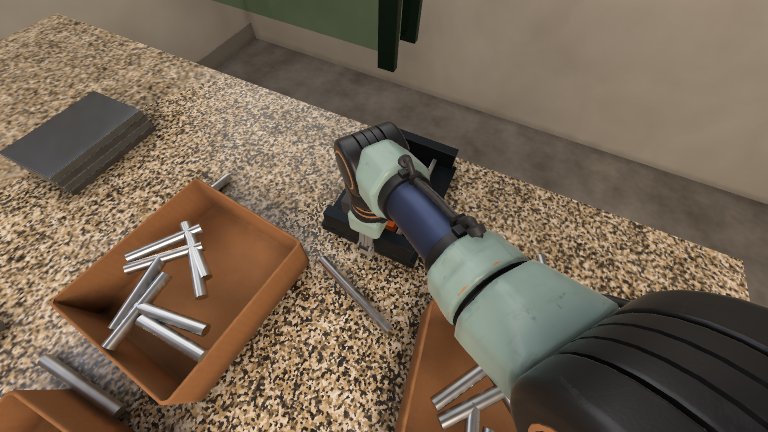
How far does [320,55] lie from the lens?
2261 mm

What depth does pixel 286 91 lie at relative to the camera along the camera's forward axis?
208.5cm

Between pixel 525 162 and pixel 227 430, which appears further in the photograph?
pixel 525 162

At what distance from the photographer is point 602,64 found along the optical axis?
5.009 feet

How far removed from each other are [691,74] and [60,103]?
2.443 m

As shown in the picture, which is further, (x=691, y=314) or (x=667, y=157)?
(x=667, y=157)

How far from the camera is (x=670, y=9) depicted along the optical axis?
1.265 m

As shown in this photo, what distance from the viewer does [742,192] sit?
1.729 meters

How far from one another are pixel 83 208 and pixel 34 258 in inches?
4.54

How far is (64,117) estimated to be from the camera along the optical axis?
25.38 inches

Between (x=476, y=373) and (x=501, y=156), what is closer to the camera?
(x=476, y=373)

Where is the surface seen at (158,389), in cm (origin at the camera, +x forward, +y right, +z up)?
(38.6, -29.9, -23.0)

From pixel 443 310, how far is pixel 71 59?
49.32 inches

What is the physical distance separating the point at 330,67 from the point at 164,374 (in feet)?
7.454

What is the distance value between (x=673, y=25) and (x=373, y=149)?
71.81 inches

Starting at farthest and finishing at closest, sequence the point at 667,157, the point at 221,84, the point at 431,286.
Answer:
the point at 667,157, the point at 221,84, the point at 431,286

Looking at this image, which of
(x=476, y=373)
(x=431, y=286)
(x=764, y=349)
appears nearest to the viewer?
(x=764, y=349)

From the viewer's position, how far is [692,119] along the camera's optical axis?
5.079 feet

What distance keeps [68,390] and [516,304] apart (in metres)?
0.637

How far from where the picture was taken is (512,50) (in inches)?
65.23

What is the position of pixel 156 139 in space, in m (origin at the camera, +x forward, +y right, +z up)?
(0.700, -0.548, 0.184)

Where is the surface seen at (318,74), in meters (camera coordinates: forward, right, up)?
(2.193, -0.494, 1.067)

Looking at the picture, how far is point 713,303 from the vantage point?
0.116 meters
